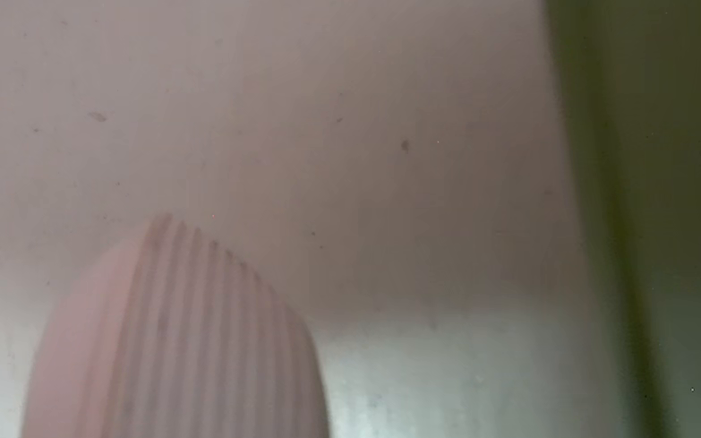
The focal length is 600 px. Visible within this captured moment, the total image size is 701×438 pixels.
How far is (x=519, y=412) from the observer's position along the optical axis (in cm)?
15.4

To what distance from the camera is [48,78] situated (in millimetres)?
128

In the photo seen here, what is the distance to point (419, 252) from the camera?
146 mm

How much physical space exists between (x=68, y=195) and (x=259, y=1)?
0.062 meters

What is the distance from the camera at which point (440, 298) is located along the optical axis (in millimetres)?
148

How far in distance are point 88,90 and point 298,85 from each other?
0.161ft

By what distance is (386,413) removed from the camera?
0.151 m

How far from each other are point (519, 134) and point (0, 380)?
0.135 m

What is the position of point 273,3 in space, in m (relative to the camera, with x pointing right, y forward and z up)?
(-0.018, 0.133, 0.045)

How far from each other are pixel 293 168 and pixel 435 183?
0.032 meters

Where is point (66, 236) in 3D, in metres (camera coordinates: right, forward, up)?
(-0.068, 0.134, -0.004)

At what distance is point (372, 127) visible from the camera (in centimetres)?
14.0

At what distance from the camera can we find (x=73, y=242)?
0.441 feet

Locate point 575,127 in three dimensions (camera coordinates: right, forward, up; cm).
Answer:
(4.6, 14.7, 1.9)

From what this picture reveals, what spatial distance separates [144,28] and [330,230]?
0.201ft

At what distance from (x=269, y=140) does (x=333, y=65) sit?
0.021 m

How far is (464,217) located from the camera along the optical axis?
0.146 metres

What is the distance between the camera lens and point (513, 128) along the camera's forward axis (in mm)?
145
